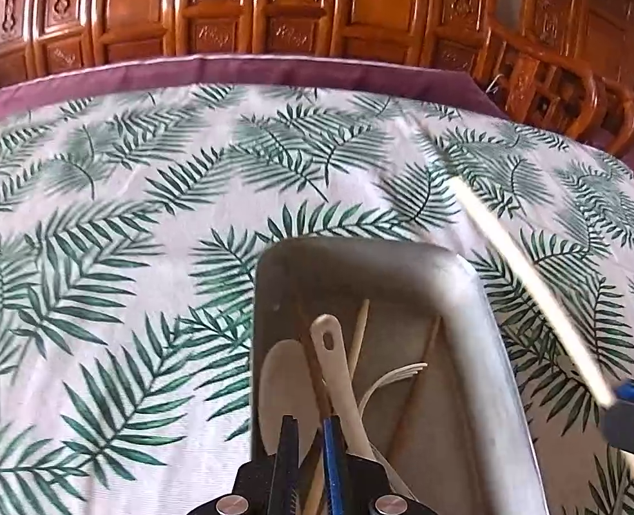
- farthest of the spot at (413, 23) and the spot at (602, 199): the spot at (413, 23)
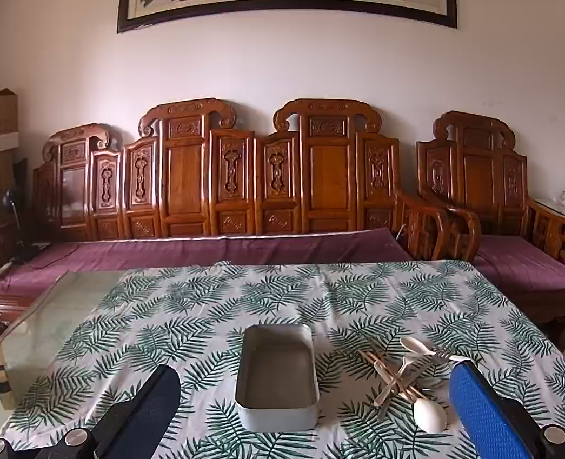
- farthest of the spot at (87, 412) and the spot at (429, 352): the spot at (429, 352)
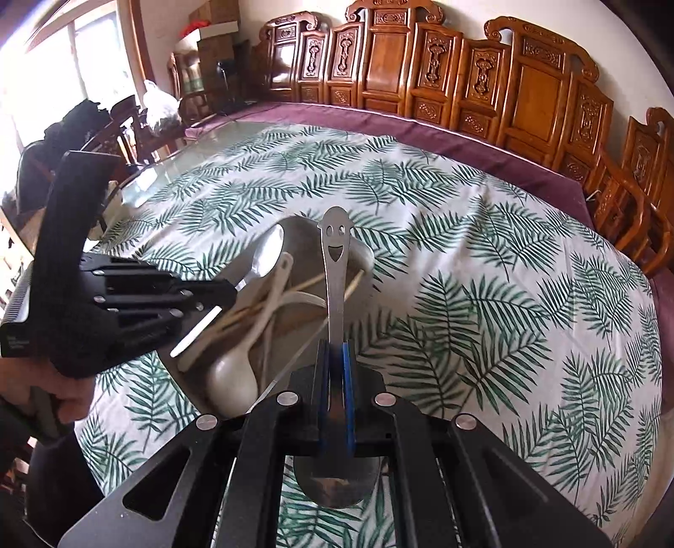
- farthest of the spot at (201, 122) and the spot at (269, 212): the spot at (201, 122)
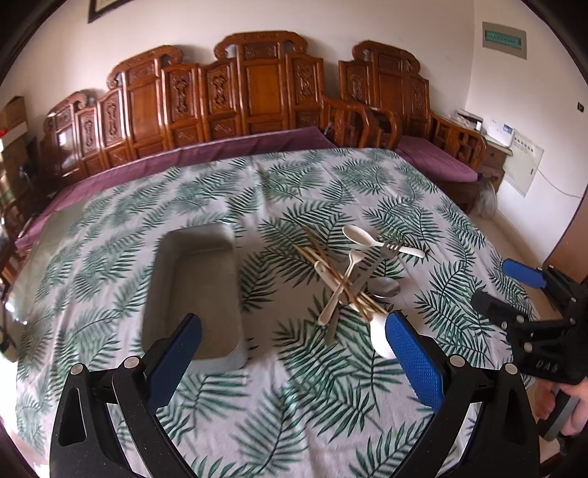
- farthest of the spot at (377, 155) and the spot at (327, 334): the spot at (377, 155)
